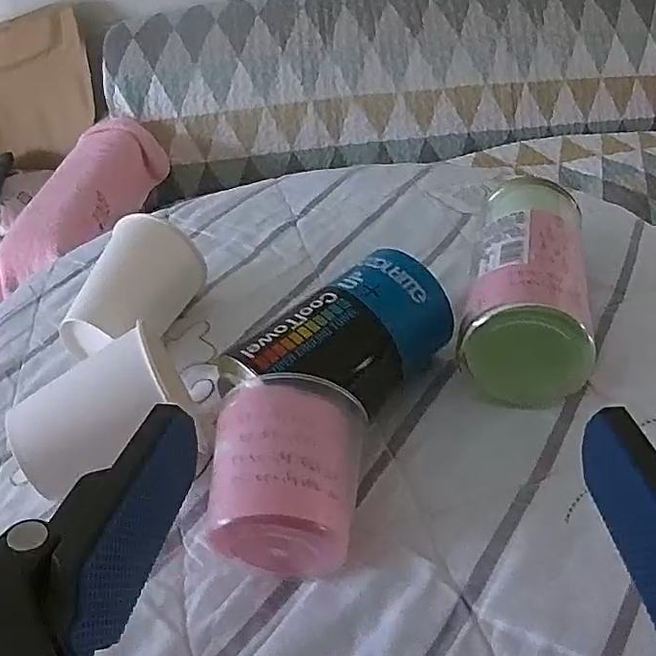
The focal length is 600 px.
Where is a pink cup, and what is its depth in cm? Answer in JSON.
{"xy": [287, 468], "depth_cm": 20.8}
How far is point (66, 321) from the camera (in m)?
0.306
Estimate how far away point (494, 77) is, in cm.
138.7
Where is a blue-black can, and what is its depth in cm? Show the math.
Position in the image: (348, 329)
Endpoints: (314, 293), (386, 397)
Span in the image = √((386 − 314)² + (397 − 293)²) = 126 px
Actual span ≈ 6.0 cm
Distance from the camera = focal length × actual span ÷ span in the image = 600 × 6.0 ÷ 126 = 28.6 cm
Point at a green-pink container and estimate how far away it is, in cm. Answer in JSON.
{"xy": [529, 304], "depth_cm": 26.1}
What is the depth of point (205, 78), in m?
1.305
